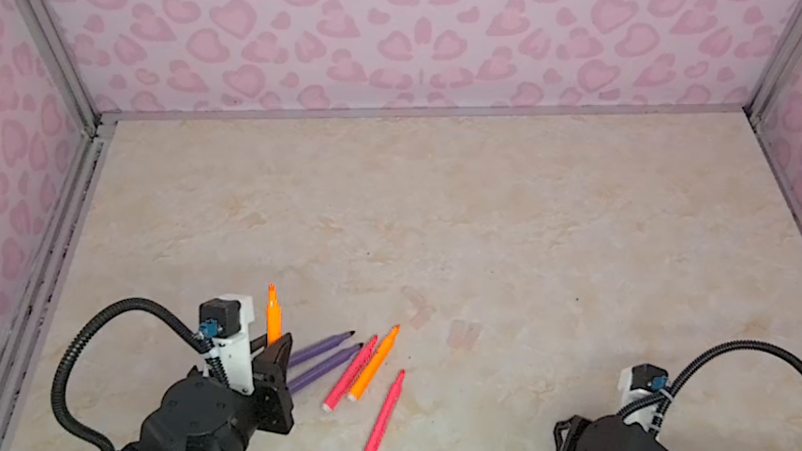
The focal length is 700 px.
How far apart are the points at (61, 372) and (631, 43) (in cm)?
98.2
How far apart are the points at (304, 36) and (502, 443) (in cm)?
68.1
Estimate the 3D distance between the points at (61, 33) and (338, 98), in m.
0.461
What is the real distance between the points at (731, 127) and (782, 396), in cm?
49.1
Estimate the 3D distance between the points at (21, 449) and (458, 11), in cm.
86.1
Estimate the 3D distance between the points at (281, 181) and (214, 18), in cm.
28.1
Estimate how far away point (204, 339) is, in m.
0.624
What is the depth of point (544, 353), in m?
0.950
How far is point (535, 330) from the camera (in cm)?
96.5
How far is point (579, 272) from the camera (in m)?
1.033
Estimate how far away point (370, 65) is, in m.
1.192
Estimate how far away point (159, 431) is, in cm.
54.6
